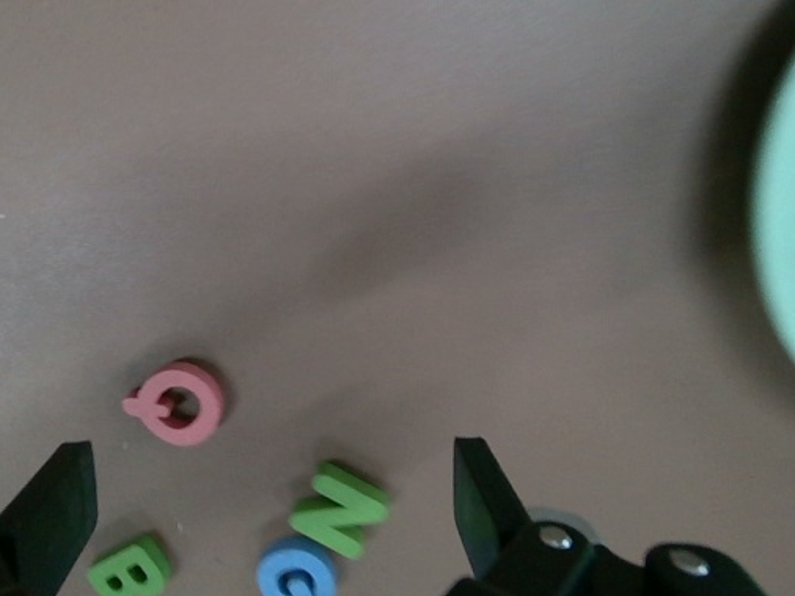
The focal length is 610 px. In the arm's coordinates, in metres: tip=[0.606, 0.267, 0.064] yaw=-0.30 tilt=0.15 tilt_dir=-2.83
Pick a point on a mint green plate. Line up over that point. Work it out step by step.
Mint green plate: pixel (784, 175)
Going straight down, the gripper lands at: (307, 347)
Offset right in the picture ≈ 0.148 m
Offset up in the picture ≈ 0.069 m
Picture right, in the arm's axes = (cos(yaw), sin(yaw)) = (cos(-0.30), sin(-0.30)) = (0.955, -0.296)
Picture up, in the arm's axes = (-sin(yaw), cos(yaw)) = (0.296, 0.955)
Move = offset right × picture right + offset up × picture up = 0.148 × (0.955, -0.296) + 0.069 × (0.296, 0.955) = (0.162, 0.022) m
New position = tip + move = (0.606, 0.267) + (0.162, 0.022) = (0.768, 0.289) m
Distance to move = √(0.162² + 0.022²) = 0.163 m
Already lined up (within 0.02 m)? 0.163 ≥ 0.02, so no
